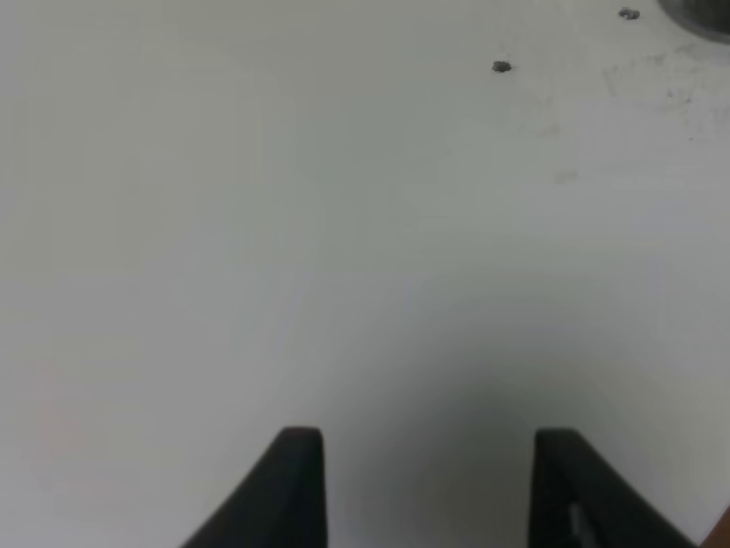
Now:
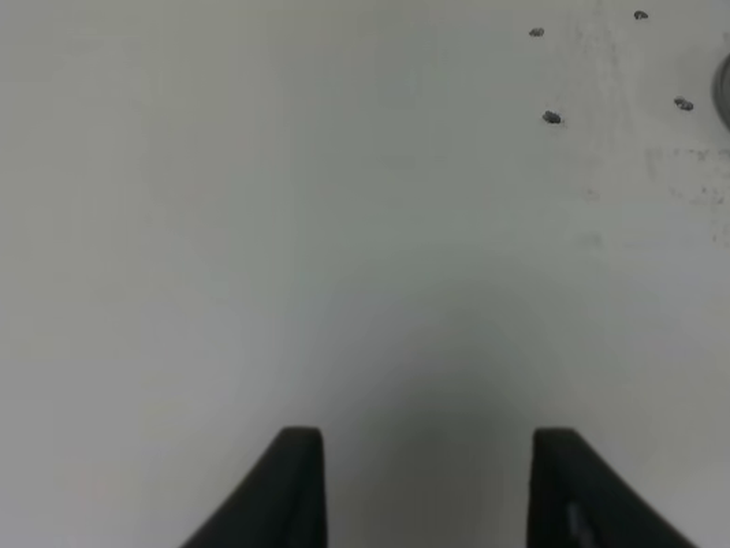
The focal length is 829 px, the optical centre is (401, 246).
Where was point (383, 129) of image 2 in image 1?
[338, 125]
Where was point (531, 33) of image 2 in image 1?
out of view
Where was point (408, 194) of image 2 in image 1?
[377, 182]
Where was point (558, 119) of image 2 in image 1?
[508, 66]
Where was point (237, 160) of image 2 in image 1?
[206, 196]
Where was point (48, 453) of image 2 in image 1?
[95, 525]
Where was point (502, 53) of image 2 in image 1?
[437, 17]
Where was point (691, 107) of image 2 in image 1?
[637, 15]
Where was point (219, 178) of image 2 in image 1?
[193, 218]
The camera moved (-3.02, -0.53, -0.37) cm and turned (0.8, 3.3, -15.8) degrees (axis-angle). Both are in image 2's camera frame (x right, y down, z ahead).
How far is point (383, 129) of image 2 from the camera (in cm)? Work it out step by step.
Match in image 1: (338, 125)
Lens distortion: small
With the camera's turn undone = (338, 125) rotated by (-0.8, -3.3, 15.8) degrees = (324, 117)
Parallax in x = 324 - 383 = -59 px
Pixels from centre = 324 - 401 = -77 px
Depth = (focal length × move right - pixels from centre × move ahead) / parallax = (829 × (-3.02) - (-77) × (-0.37)) / (-59) = (-2503.58 - 28.49) / (-59) = -2532.07 / (-59) = 42.9 cm
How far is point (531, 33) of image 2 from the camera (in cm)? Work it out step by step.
Match in image 1: out of view, so can't triangulate
Depth ≈ 47.1 cm
